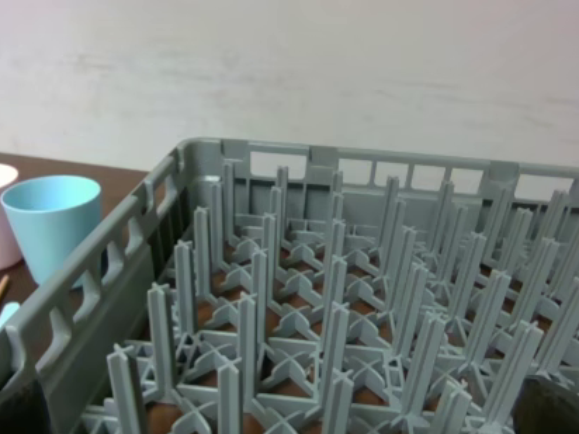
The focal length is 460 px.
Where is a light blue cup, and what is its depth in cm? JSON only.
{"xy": [49, 226], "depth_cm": 35.7}
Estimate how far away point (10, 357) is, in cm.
21.7
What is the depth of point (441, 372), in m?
0.315
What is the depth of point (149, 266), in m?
0.377
